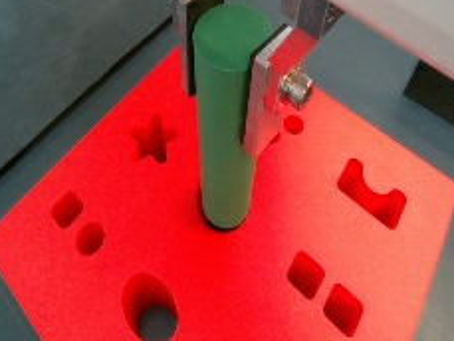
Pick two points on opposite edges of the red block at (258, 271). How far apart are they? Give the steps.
Actual size ≈ 25.0 cm
Edge pixels: (25, 196), (414, 322)
Size in the image = √((414 − 25)² + (322 − 196)²) = 409 px
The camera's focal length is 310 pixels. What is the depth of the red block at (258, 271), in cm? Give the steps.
Distance from the camera = focal length × actual size ÷ size in the image = 310 × 25.0 ÷ 409 = 18.9 cm
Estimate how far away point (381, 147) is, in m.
0.227
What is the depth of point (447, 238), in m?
0.249
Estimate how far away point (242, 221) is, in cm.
19.9
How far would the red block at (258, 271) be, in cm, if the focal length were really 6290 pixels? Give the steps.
Distance from the camera = focal length × actual size ÷ size in the image = 6290 × 25.0 ÷ 409 = 384.5 cm
